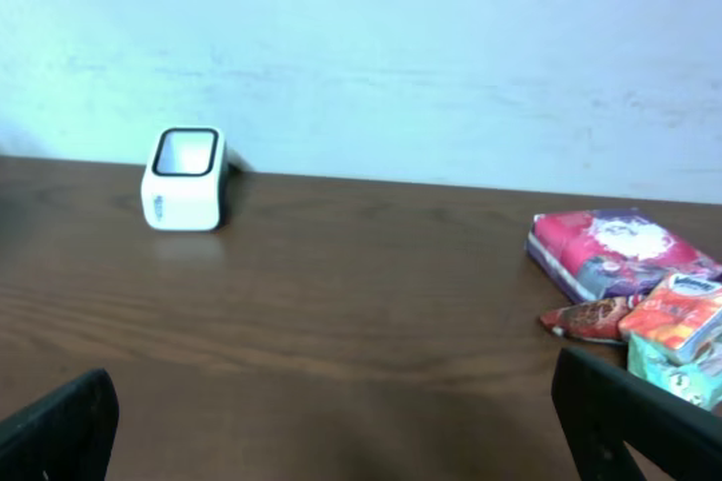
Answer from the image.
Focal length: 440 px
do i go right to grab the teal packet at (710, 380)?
yep
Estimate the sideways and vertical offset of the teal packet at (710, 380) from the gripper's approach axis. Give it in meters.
0.287 right, 0.157 down
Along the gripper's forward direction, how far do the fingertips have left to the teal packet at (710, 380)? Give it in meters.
0.177
